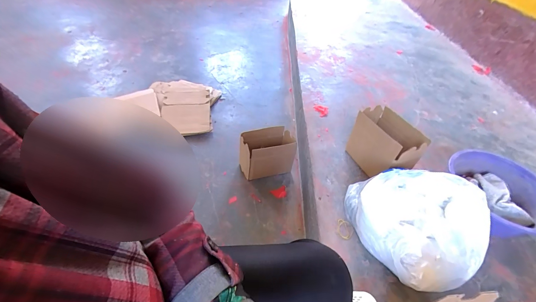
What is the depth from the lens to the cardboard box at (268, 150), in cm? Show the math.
Edges: (239, 153), (296, 153)
Real size parallel to the image plane ≈ 23.3 cm
Size in the image = 296 − 239 = 57 px
Focal length ≈ 240 px
Distance from the camera = focal length × real size / size in the image = 240 × 23.3 / 57 = 98.1 cm
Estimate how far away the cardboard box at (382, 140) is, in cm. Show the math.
Edges: (357, 114), (418, 161)
Real size parallel to the image plane ≈ 25.3 cm
Size in the image = √((418 − 357)² + (161 − 114)²) = 77 px
Distance from the camera = focal length × real size / size in the image = 240 × 25.3 / 77 = 78.9 cm
